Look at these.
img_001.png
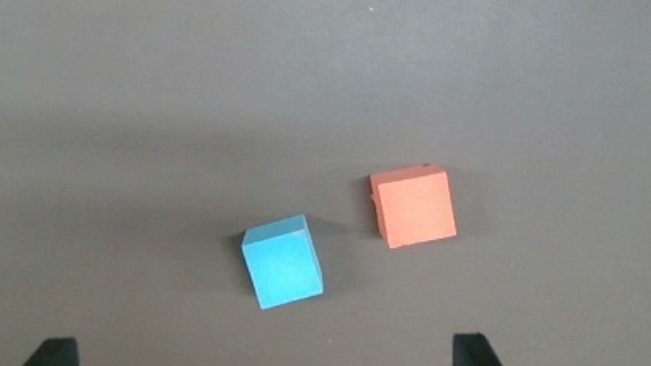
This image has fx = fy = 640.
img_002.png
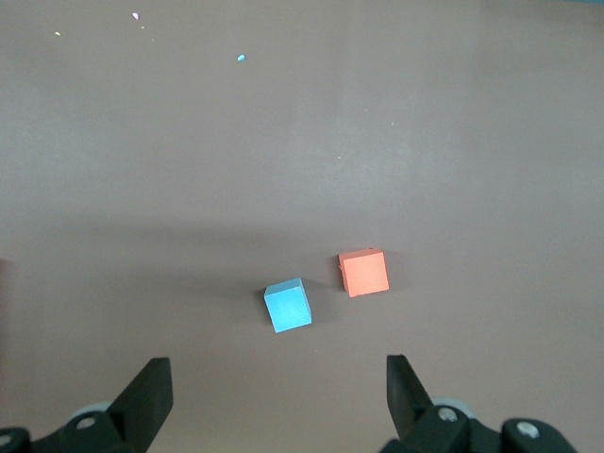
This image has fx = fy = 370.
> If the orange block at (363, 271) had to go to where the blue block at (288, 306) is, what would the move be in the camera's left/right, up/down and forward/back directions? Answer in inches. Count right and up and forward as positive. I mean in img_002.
[-4.5, -2.1, +0.2]
